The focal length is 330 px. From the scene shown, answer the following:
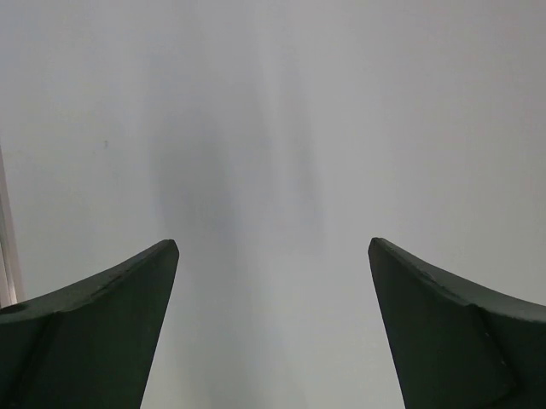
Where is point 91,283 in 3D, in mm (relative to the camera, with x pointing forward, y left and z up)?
(93, 52, -22)

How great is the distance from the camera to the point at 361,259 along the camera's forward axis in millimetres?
319

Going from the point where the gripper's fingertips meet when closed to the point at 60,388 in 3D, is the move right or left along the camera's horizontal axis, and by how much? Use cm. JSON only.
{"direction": "left", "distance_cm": 4.4}

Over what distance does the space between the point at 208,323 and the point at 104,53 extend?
0.932ft

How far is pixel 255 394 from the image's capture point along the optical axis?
33.0cm

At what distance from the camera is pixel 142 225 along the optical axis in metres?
0.326

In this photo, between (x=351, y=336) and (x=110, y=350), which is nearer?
(x=110, y=350)

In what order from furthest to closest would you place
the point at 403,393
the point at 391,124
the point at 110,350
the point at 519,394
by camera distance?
the point at 391,124, the point at 403,393, the point at 110,350, the point at 519,394

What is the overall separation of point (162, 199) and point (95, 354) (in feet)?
0.834

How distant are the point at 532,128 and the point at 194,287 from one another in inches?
13.92

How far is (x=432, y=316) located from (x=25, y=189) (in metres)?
0.377

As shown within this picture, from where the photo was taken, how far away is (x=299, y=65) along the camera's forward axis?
12.41 inches

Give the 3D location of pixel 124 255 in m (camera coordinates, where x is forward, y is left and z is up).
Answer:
(0.327, 0.148, -0.048)

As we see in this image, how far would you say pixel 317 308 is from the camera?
1.063 ft

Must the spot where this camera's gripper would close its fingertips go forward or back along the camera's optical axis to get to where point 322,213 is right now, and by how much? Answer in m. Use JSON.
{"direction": "forward", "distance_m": 0.171}

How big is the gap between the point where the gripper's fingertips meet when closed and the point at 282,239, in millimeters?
174

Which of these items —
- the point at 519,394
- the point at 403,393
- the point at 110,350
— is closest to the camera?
the point at 519,394

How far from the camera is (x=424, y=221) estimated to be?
31.1cm

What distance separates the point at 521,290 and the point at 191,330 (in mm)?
320

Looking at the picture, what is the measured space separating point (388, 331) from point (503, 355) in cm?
6.6

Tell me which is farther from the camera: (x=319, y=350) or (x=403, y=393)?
(x=319, y=350)

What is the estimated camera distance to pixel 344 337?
32.2 centimetres

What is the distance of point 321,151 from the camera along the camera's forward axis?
317 mm

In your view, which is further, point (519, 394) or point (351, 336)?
point (351, 336)

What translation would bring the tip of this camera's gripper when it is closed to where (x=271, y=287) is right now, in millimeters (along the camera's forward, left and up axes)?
(176, 1, -62)

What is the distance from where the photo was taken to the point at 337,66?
0.311 metres

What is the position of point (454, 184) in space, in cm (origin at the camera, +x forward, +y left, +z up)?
(30.7, -16.8, 2.1)
